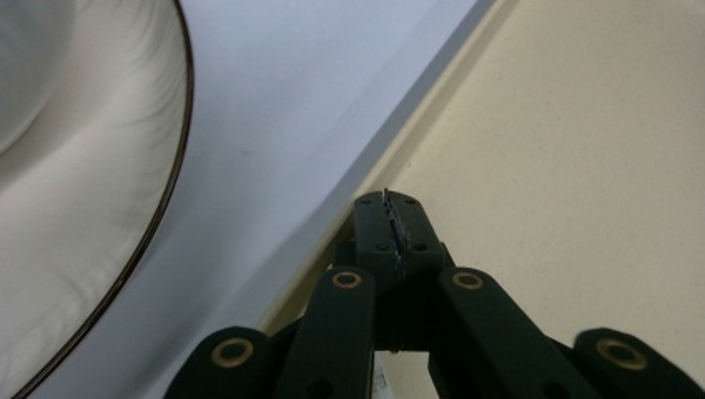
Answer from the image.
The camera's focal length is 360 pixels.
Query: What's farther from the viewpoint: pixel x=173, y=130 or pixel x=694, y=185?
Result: Pixel x=694, y=185
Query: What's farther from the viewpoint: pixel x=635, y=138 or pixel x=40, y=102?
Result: Pixel x=635, y=138
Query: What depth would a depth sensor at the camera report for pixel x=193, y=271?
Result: 4.4 inches
